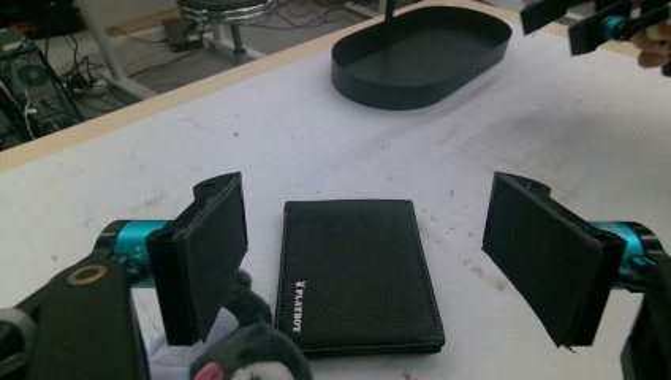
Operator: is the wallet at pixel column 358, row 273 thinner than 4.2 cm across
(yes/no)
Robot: No
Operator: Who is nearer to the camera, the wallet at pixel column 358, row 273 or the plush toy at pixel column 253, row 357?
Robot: The plush toy
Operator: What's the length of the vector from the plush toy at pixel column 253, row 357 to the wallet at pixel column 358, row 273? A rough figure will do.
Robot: Approx. 9 cm
